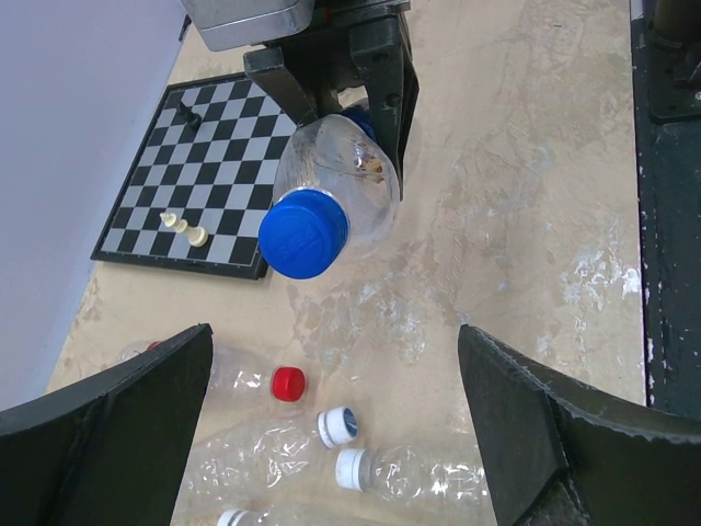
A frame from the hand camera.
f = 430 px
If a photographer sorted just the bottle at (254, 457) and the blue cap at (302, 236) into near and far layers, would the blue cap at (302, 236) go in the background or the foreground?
the foreground
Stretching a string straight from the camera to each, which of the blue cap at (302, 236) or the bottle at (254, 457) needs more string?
the bottle
